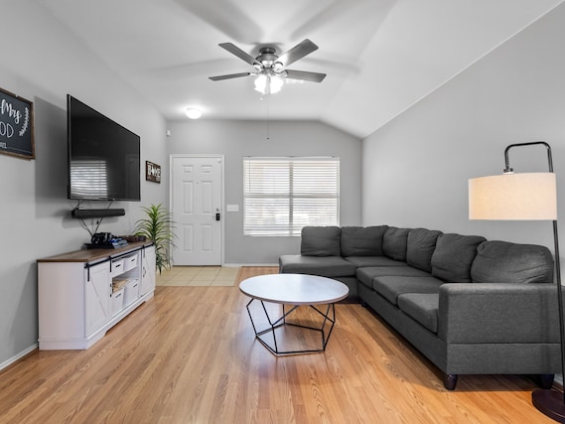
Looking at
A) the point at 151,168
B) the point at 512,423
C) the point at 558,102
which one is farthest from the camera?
the point at 151,168

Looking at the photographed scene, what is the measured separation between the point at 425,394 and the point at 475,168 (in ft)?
6.61

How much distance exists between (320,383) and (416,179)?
9.38ft

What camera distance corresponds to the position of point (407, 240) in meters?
3.60

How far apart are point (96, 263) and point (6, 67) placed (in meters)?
1.57

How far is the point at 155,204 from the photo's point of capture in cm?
489

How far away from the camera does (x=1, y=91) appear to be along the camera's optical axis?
1.95 m

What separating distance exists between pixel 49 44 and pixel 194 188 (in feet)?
10.5

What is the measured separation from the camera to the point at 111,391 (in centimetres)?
178

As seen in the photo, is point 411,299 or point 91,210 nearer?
point 411,299

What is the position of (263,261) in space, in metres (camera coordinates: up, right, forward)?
(-0.94, -0.37, 5.62)

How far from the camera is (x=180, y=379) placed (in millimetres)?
1928

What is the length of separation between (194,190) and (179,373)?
3.92 metres

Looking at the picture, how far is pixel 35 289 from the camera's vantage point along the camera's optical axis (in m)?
2.25

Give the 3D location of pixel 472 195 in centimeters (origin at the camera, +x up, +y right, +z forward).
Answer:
(10, 114, 185)

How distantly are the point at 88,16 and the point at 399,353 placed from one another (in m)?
3.84

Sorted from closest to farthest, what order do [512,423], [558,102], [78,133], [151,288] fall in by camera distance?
[512,423], [558,102], [78,133], [151,288]

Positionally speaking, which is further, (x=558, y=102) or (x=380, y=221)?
(x=380, y=221)

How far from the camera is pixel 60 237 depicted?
2565 millimetres

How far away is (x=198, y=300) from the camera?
359 centimetres

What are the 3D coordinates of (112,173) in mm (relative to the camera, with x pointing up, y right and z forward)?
(412, -1812, 3084)

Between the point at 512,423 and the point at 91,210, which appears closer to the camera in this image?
the point at 512,423

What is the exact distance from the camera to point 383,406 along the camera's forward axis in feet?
5.66
